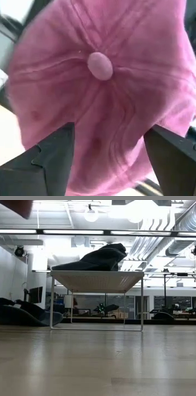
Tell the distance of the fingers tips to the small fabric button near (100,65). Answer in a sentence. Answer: The small fabric button near (100,65) is 3.9cm away.
